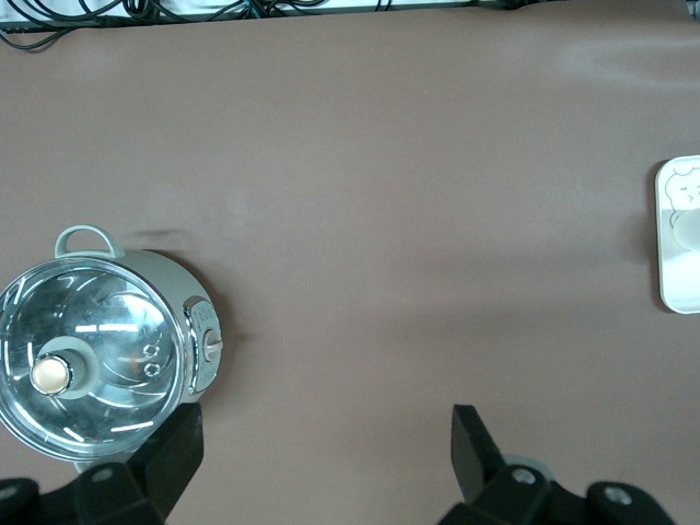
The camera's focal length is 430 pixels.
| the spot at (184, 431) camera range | 0.14 meters. |
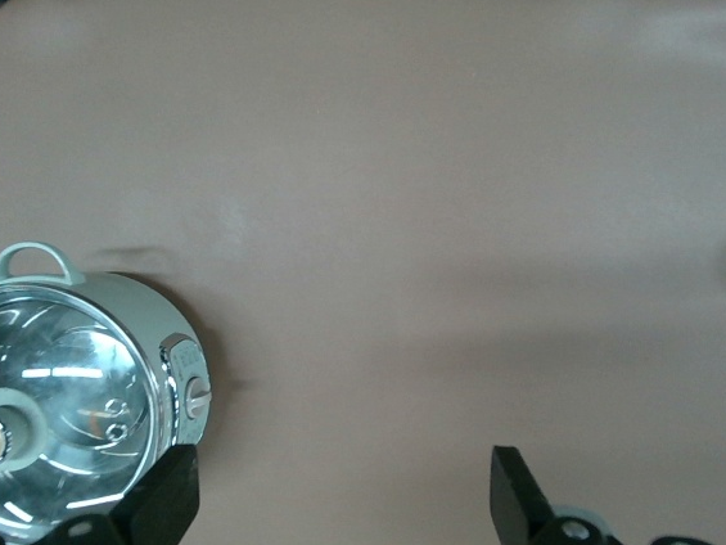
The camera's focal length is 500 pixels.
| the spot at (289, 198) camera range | 0.56 meters. |
